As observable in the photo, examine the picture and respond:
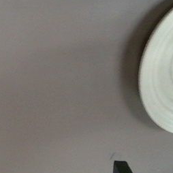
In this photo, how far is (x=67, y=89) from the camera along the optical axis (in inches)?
19.77

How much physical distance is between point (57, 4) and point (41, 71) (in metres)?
0.121

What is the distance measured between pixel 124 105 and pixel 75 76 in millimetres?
130

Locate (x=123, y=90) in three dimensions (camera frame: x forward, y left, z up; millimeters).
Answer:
(549, -72, -7)

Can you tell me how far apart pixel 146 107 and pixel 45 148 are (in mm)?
216

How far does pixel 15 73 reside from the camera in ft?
1.489

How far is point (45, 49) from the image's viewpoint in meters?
0.459

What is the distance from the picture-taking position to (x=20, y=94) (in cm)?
47.1

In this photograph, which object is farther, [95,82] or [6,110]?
[95,82]

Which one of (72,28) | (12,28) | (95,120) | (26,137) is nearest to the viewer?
(12,28)

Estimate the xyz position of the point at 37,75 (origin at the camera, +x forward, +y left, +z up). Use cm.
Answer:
(47.1, 8.9, 1.9)

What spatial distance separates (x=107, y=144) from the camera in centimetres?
58.1

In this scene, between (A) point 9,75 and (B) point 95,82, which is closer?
(A) point 9,75

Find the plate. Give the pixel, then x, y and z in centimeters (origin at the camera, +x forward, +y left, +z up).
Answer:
(171, 101), at (57.7, -17.5, -3.0)

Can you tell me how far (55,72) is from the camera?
18.97 inches

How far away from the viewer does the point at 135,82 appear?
0.554 metres

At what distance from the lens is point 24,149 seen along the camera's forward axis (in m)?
0.512

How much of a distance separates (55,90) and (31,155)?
143 millimetres
